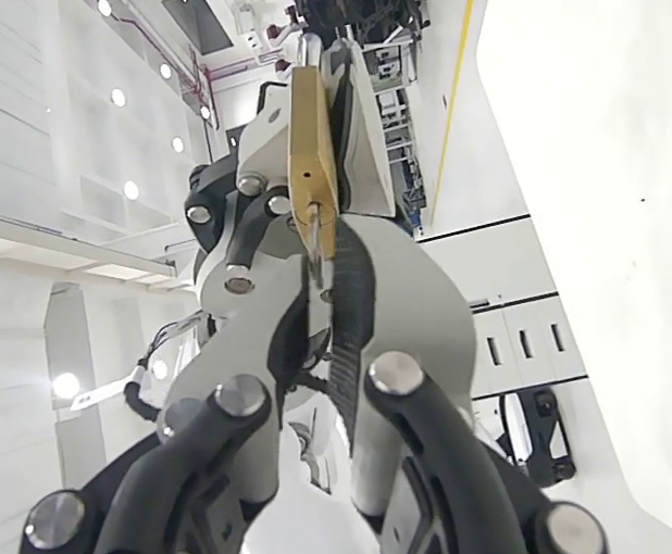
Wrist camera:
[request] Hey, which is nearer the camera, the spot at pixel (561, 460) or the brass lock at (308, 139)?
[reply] The brass lock at (308, 139).
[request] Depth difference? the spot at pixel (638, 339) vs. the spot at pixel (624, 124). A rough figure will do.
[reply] ~7 cm.
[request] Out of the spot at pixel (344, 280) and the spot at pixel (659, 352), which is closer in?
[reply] The spot at pixel (344, 280).
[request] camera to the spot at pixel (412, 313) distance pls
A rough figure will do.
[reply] ~11 cm.
